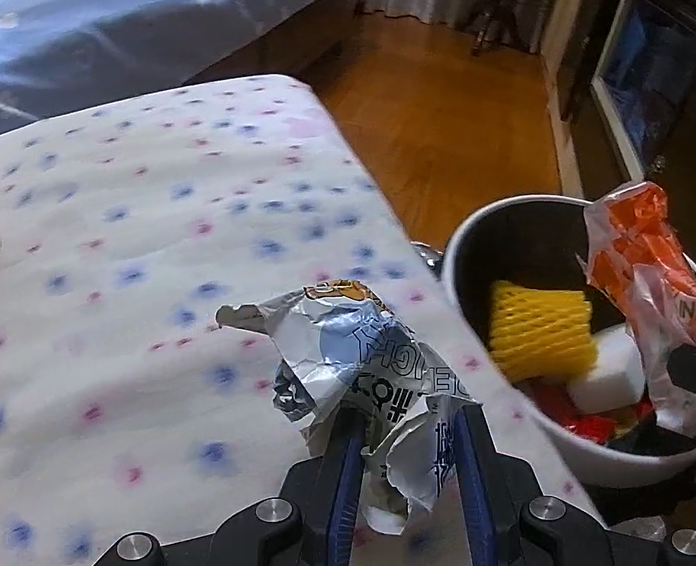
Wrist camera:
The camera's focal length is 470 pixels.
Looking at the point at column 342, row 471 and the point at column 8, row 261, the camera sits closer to the point at column 342, row 471.
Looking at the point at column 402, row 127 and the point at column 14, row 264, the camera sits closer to the point at column 14, row 264.
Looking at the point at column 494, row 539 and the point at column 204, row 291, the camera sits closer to the point at column 494, row 539.
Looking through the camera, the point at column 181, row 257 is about 0.211m away.
